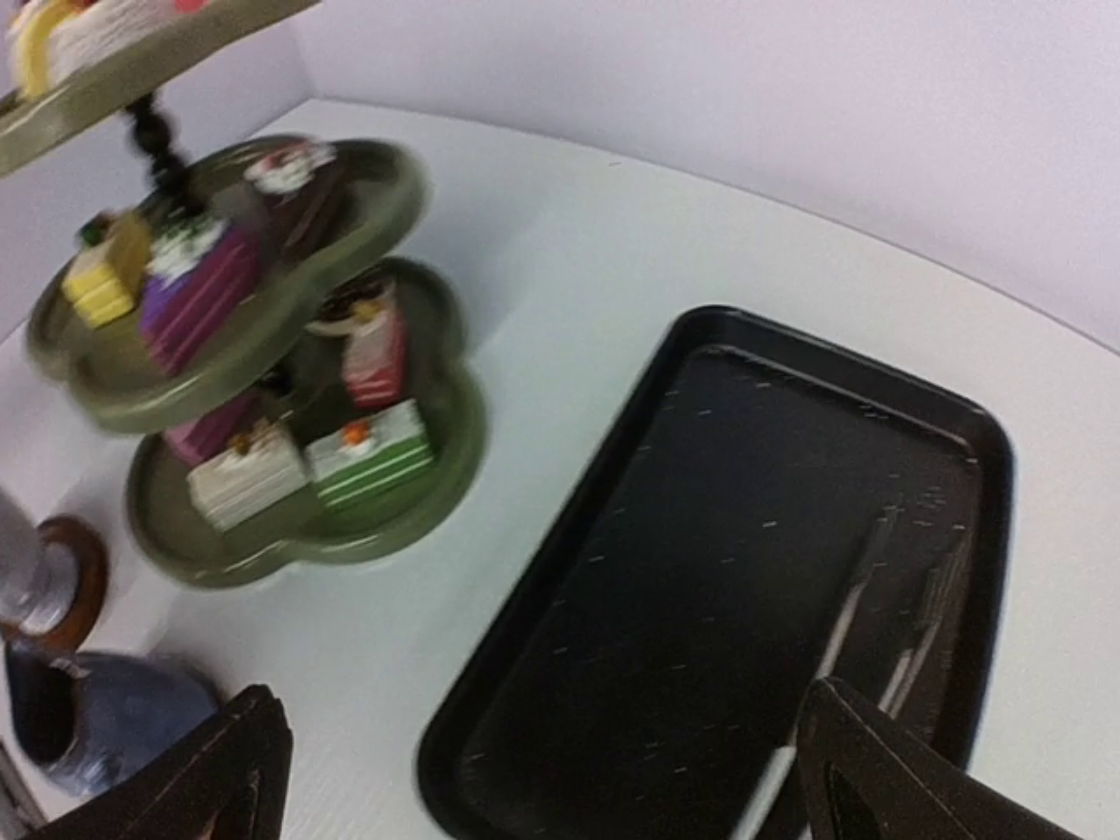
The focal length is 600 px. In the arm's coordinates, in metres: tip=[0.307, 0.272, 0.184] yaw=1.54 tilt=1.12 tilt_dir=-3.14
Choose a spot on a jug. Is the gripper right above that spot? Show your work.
Jug: pixel (79, 725)
Where the gripper would land: (574, 785)
Offset right in the image ≈ -0.198 m
Offset up in the image ≈ -0.007 m, ignoring height (the point only appears above the landing spot because of the viewpoint)
Image right, in the arm's axes = (cos(yaw), sin(yaw)) = (cos(1.54), sin(1.54)) = (0.031, 1.000)
Image up, in the arm's axes = (-sin(yaw), cos(yaw)) = (-1.000, 0.031)
Move = offset right × image right + offset up × image up = -0.198 × (0.031, 1.000) + (-0.007) × (-1.000, 0.031) = (0.001, -0.198) m
New position = tip + move = (0.307, 0.272) + (0.001, -0.198) = (0.308, 0.074) m
Length of the move = √(0.001² + (-0.198)²) = 0.198 m
Lined up (within 0.02 m)? 0.198 ≥ 0.02, so no
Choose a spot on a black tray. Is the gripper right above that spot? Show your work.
Black tray: pixel (770, 508)
Where the gripper would land: (574, 785)
Offset right in the image ≈ 0.115 m
Offset up in the image ≈ 0.139 m
Image right, in the arm's axes = (cos(yaw), sin(yaw)) = (cos(1.54), sin(1.54)) = (0.031, 1.000)
Image up, in the arm's axes = (-sin(yaw), cos(yaw)) = (-1.000, 0.031)
Move = offset right × image right + offset up × image up = 0.115 × (0.031, 1.000) + 0.139 × (-1.000, 0.031) = (-0.135, 0.119) m
New position = tip + move = (0.307, 0.272) + (-0.135, 0.119) = (0.172, 0.391) m
Length of the move = √((-0.135)² + 0.119²) = 0.180 m
Lined up (within 0.02 m)? 0.180 ≥ 0.02, so no
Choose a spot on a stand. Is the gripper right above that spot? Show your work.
Stand: pixel (265, 350)
Where the gripper would land: (574, 785)
Offset right in the image ≈ -0.108 m
Offset up in the image ≈ 0.137 m
Image right, in the arm's axes = (cos(yaw), sin(yaw)) = (cos(1.54), sin(1.54)) = (0.031, 1.000)
Image up, in the arm's axes = (-sin(yaw), cos(yaw)) = (-1.000, 0.031)
Move = offset right × image right + offset up × image up = -0.108 × (0.031, 1.000) + 0.137 × (-1.000, 0.031) = (-0.140, -0.104) m
New position = tip + move = (0.307, 0.272) + (-0.140, -0.104) = (0.167, 0.168) m
Length of the move = √((-0.140)² + (-0.104)²) = 0.174 m
Lined up (within 0.02 m)? 0.174 ≥ 0.02, so no
